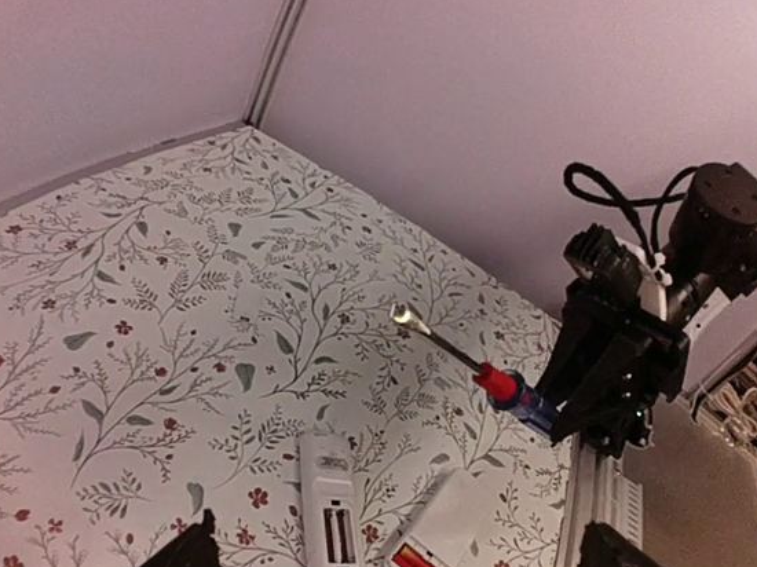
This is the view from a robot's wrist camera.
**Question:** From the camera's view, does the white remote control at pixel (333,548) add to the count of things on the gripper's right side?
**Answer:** no

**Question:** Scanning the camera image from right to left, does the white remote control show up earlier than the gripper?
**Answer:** no

